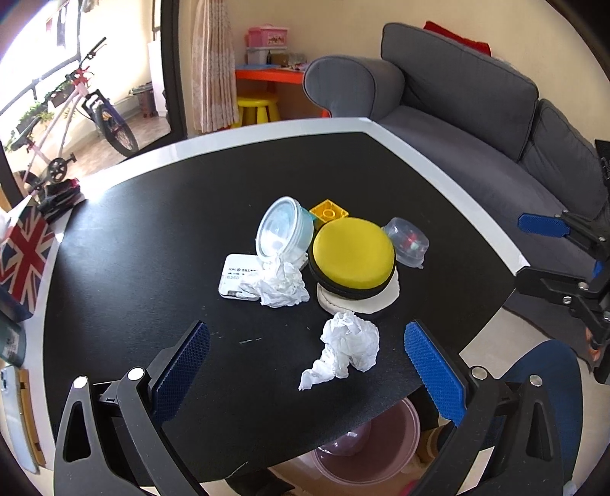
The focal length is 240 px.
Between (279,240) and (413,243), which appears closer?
(279,240)

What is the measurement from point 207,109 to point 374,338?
53.23 inches

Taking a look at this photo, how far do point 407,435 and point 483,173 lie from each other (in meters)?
0.678

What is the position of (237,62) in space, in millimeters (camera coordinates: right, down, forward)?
(-445, -1240, 1042)

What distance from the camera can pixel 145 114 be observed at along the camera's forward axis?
1.661 m

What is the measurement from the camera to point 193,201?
0.924ft

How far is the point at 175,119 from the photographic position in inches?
43.19

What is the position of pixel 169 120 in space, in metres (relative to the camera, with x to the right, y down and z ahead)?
(-0.851, -0.852, 1.071)

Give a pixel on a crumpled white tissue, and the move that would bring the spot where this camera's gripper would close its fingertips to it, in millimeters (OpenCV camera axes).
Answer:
(349, 345), offset (30, 27, 27)

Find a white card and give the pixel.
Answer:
(238, 277)

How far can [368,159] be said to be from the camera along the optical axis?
0.388 m

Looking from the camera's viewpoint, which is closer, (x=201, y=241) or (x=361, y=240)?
(x=361, y=240)

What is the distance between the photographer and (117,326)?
0.554ft

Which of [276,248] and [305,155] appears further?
[305,155]

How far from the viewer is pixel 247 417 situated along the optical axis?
144 mm

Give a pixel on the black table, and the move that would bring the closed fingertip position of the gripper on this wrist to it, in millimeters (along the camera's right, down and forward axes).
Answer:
[153, 237], offset (-189, -61, 110)

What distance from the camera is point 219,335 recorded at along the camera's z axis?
7.19 inches

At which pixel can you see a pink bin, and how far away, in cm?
(370,444), 43.6 cm

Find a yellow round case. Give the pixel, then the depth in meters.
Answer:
(353,256), 0.188 meters

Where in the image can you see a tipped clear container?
[284,231]

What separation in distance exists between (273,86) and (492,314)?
174.9 cm

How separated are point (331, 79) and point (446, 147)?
382 millimetres

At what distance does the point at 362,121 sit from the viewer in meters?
0.526
